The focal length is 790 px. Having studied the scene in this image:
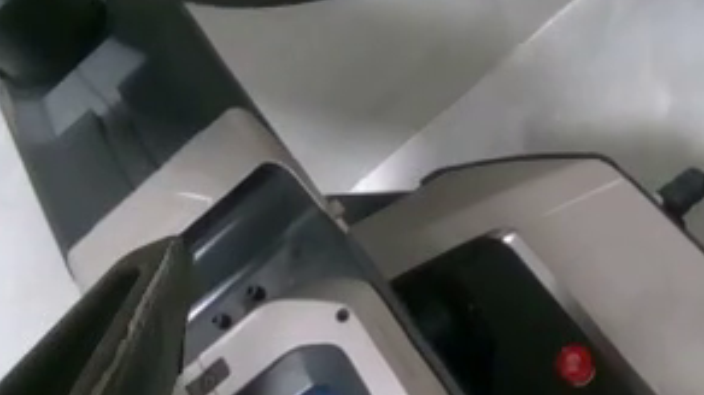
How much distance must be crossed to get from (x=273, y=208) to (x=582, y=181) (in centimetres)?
27.2

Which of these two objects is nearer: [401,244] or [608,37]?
[401,244]

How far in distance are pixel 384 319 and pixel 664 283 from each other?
0.24 m

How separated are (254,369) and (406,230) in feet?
0.92

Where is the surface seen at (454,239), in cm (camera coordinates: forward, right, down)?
(63.5, 8.4, 3.5)

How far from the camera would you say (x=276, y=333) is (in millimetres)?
407

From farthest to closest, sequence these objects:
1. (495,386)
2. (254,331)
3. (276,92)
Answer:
(276,92)
(495,386)
(254,331)

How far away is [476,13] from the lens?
3.012 ft

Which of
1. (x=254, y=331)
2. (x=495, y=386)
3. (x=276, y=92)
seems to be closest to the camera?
(x=254, y=331)

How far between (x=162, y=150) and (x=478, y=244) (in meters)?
0.27

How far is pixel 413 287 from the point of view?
0.63 metres

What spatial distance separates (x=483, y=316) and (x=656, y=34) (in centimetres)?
46.7

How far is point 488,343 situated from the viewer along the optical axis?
58.6 cm

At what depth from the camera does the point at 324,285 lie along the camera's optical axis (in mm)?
413

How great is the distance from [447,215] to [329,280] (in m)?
0.25

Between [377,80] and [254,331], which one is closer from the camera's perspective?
[254,331]

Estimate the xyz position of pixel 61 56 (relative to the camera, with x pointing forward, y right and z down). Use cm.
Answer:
(48.8, -16.6, -8.0)

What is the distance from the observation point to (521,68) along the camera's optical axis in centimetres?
97.5

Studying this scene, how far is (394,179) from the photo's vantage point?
1.04 meters

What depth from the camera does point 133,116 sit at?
473 millimetres

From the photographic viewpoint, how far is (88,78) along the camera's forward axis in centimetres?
49.3

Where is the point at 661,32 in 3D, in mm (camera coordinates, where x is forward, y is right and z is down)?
(878, 350, -186)

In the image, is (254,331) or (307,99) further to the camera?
(307,99)
